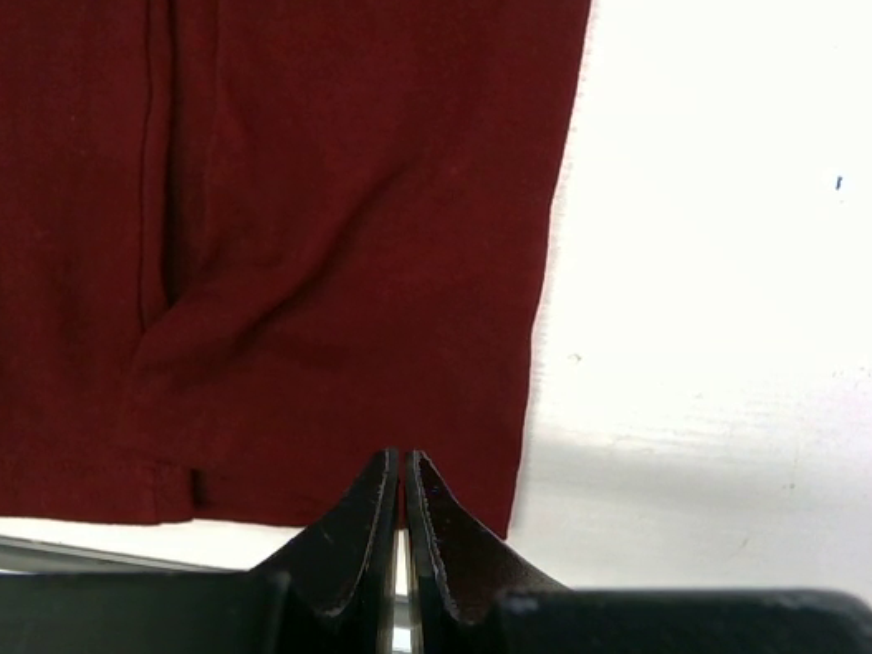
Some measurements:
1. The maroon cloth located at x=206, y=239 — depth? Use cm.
20.3 centimetres
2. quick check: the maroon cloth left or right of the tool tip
Left
